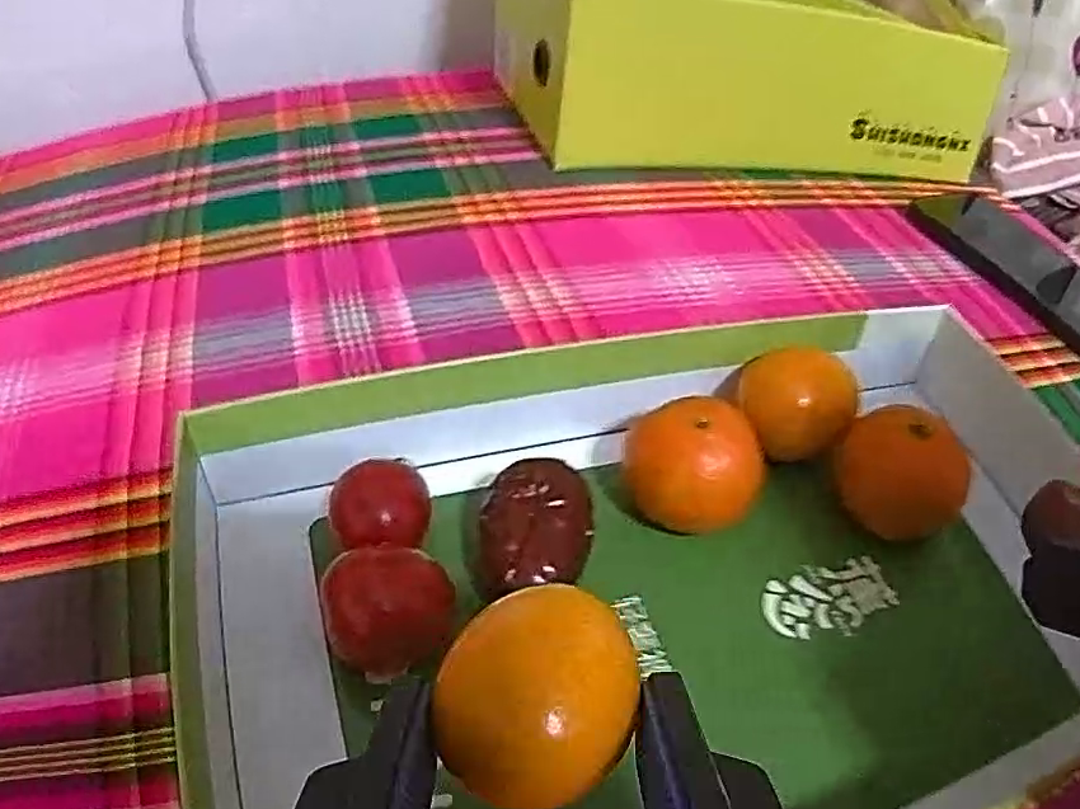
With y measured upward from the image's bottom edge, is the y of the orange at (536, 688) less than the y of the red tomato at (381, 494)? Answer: yes
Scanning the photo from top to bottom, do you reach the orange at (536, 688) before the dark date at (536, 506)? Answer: no
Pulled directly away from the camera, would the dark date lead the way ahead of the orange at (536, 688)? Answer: yes
